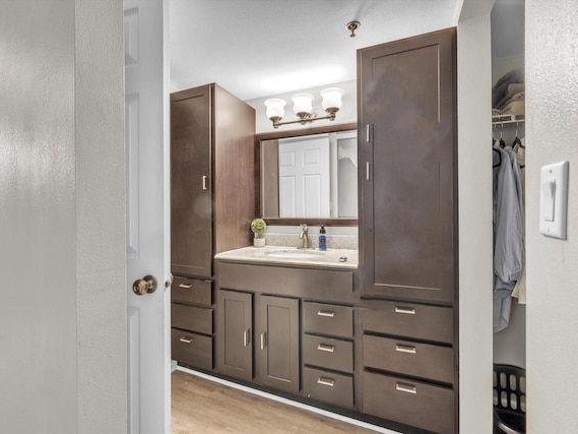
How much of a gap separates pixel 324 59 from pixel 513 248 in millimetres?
1663

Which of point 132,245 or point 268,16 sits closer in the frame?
point 132,245

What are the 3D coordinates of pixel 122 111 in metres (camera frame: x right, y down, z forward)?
(-0.38, -0.24, 0.70)

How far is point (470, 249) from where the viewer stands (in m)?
1.50

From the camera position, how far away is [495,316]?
69.4 inches

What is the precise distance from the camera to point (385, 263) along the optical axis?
173 centimetres

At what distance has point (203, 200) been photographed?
2288 millimetres

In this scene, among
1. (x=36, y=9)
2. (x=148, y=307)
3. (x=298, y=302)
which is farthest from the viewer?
(x=298, y=302)

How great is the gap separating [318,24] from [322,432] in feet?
7.62

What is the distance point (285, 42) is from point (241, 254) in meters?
1.46

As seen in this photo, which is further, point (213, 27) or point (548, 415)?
point (213, 27)

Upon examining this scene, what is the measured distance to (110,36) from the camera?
2.17ft

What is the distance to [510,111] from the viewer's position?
1.75m

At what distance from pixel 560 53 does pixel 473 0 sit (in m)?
1.27

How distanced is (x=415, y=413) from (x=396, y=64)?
1885 millimetres

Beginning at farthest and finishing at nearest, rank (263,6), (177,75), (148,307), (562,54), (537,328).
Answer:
(177,75) → (263,6) → (148,307) → (537,328) → (562,54)

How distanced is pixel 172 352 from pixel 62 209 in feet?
7.03

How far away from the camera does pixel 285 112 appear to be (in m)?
2.76

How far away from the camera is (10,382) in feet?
2.33

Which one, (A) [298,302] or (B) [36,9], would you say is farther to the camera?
(A) [298,302]

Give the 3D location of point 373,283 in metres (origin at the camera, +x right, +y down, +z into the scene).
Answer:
(0.48, 0.38, 1.77)

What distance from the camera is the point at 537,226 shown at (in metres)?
0.53

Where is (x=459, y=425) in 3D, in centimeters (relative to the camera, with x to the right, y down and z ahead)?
(86, 105, 157)
